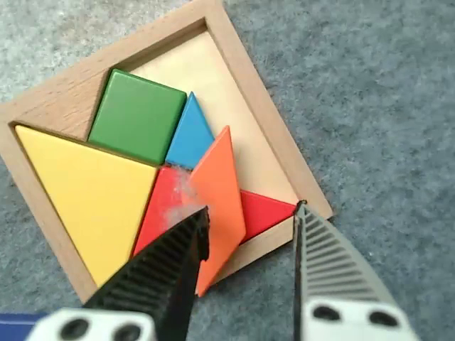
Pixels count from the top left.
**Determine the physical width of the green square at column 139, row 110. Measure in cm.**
3.5

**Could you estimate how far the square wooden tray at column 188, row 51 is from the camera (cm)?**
15.5

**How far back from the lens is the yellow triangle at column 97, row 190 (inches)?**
5.8

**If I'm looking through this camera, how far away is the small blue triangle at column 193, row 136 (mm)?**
147

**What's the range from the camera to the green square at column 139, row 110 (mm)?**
147

